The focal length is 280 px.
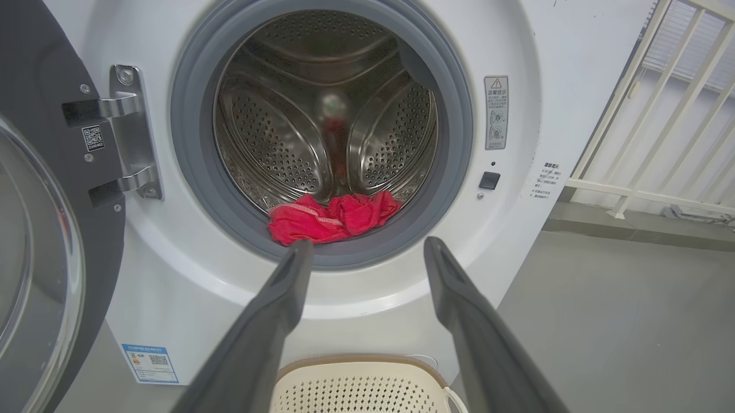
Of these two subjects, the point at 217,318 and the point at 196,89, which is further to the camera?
the point at 217,318

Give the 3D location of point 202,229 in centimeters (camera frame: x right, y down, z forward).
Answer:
(-20.2, 3.5, 34.2)

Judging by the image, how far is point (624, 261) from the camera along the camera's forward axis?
1.074 metres

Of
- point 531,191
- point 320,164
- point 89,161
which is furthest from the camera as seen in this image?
point 320,164

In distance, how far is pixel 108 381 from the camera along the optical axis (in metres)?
0.467

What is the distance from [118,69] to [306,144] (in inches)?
16.60

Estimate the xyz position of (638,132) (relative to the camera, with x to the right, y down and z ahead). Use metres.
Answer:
(1.116, -0.280, 1.088)

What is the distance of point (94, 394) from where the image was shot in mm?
443

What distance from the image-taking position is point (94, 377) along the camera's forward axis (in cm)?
46.6

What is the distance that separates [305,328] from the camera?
41.5 centimetres

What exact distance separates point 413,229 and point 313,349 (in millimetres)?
258

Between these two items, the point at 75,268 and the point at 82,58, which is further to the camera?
the point at 82,58

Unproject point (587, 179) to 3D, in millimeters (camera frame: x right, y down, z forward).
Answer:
(994, -94, 1221)

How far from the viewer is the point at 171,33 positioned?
0.241 m

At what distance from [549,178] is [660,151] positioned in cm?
129.8

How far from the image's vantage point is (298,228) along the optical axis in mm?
404

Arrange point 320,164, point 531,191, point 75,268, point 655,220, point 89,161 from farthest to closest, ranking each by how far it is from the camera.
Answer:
point 655,220
point 320,164
point 531,191
point 89,161
point 75,268

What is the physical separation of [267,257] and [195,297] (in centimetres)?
11.4

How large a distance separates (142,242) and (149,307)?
113 millimetres

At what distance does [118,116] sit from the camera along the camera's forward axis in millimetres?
260

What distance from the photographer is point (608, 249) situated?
1.143 meters

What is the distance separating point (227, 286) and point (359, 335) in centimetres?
21.2

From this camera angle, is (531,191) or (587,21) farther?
(531,191)
